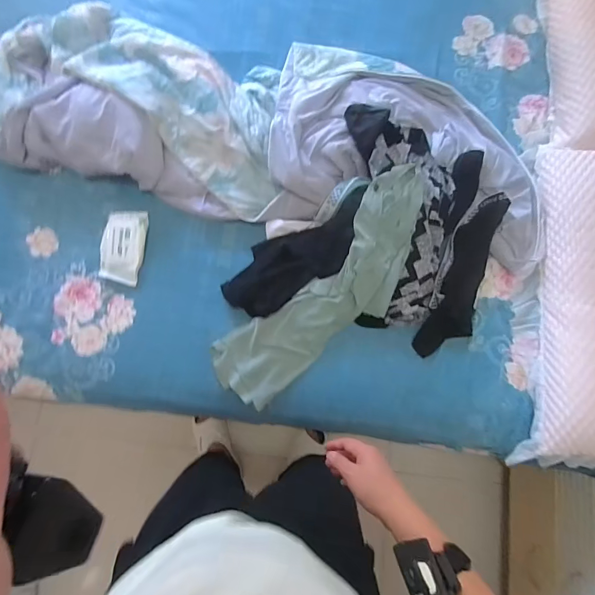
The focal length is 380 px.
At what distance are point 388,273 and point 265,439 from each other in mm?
772

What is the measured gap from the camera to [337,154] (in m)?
0.863

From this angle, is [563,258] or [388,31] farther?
[388,31]

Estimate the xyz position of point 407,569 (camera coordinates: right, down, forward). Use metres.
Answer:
(0.106, 0.265, 0.383)

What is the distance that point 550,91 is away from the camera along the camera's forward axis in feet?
3.305

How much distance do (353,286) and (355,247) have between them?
0.276ft

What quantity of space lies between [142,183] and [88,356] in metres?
0.406

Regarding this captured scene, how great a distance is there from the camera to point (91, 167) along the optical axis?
82.4 centimetres

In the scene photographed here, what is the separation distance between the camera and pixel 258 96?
35.72 inches

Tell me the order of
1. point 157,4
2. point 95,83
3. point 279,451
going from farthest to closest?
point 279,451
point 157,4
point 95,83

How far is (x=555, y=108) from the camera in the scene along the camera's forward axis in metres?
0.993

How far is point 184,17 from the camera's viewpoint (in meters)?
0.998

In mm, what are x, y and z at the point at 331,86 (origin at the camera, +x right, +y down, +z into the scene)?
(80, -508, 916)

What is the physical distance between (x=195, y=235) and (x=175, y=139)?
0.218 m

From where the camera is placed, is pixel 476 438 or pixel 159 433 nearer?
pixel 476 438

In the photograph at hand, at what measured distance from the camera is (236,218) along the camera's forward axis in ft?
2.853

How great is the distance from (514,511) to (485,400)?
573mm

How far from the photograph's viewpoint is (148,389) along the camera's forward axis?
2.707 ft

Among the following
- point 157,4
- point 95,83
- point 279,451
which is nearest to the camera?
point 95,83

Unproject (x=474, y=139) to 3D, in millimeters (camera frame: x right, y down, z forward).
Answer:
(413, -371, 911)

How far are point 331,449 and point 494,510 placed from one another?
104.2 cm

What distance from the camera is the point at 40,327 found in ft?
2.689
